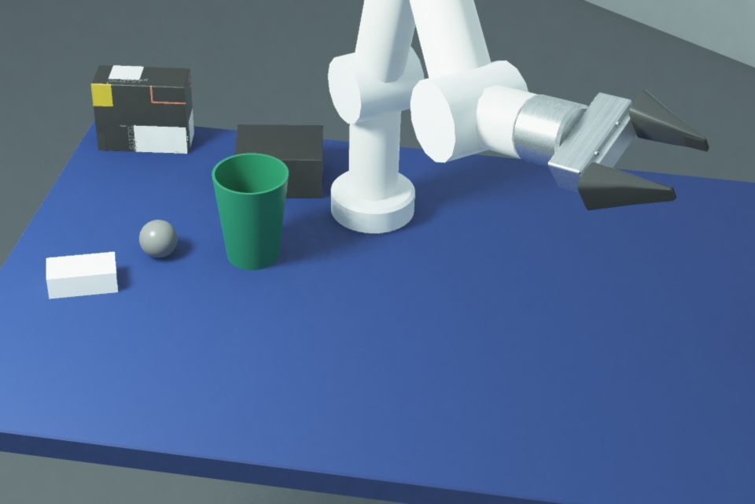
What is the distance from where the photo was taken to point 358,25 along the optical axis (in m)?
3.932

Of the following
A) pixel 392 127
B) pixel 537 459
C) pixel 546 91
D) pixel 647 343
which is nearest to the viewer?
pixel 537 459

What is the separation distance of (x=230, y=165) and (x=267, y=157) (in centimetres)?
4.3

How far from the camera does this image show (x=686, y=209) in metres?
1.659

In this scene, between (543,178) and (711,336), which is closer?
(711,336)

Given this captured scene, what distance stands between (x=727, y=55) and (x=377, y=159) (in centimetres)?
251.7

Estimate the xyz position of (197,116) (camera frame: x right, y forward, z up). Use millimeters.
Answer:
(-459, 3492, 347)

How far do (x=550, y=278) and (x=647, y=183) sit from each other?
1.512ft

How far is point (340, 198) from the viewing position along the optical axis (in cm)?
159.6

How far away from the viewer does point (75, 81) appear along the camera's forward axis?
3.621 meters

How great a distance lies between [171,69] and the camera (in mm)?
1711

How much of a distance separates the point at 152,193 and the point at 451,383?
1.590 feet

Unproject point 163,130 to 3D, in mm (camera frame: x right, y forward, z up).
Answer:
(-268, 1712, 152)

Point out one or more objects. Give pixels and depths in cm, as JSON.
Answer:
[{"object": "box", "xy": [291, 150], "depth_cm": 163.9}]

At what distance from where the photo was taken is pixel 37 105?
11.523ft

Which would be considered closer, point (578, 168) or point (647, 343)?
point (578, 168)

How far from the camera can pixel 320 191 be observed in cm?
165.0

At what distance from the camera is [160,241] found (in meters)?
1.522
